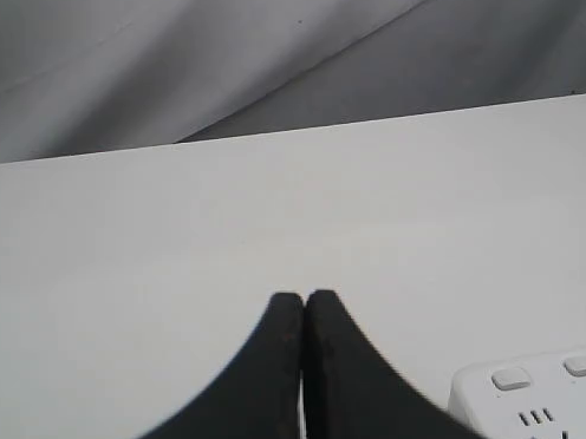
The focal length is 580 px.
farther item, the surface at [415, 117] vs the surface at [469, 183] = surface at [415, 117]
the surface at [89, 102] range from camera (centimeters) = 83
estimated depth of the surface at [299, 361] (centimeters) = 9
